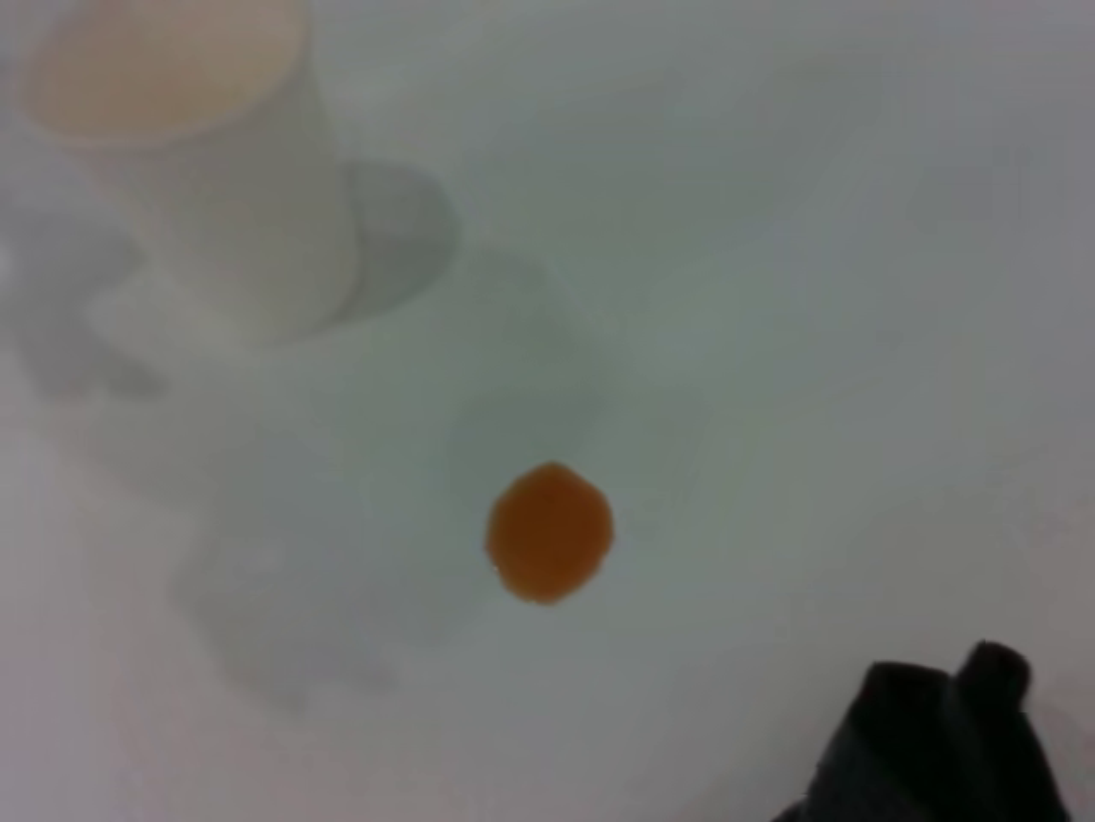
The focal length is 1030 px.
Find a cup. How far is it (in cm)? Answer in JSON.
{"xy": [190, 154], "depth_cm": 24.6}
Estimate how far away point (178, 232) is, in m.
0.267
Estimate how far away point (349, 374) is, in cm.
30.1
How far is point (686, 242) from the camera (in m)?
0.314
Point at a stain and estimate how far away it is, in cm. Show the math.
Location: (548, 533)
Edges: (502, 580), (595, 487)
Apparent span = √((595 − 502)² + (580 − 487)²) = 132 px
True span ≈ 3.4 cm
Depth = focal length × true span / apparent span = 1030 × 3.4 / 132 = 26.5 cm
